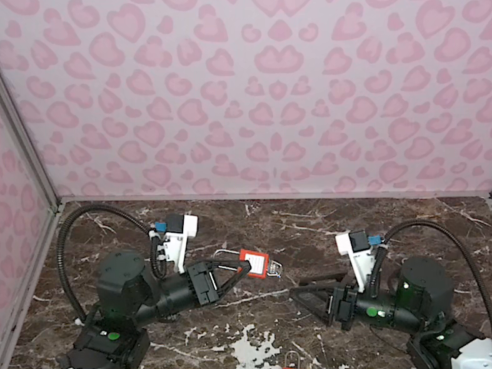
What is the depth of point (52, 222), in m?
1.23
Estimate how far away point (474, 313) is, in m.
1.01
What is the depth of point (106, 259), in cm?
61.2
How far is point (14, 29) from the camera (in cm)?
92.1
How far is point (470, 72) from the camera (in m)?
1.00
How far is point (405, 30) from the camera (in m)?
0.94
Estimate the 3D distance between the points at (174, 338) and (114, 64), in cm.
58.8
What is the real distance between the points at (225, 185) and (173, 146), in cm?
17.6
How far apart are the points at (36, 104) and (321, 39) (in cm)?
64.2
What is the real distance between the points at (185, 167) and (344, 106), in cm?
42.0
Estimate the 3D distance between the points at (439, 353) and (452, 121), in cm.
67.9
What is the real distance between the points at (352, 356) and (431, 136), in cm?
56.8
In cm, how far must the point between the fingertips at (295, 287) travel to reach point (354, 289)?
10.7
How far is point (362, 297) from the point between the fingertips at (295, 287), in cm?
11.2
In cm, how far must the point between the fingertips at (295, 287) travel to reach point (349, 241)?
12.1
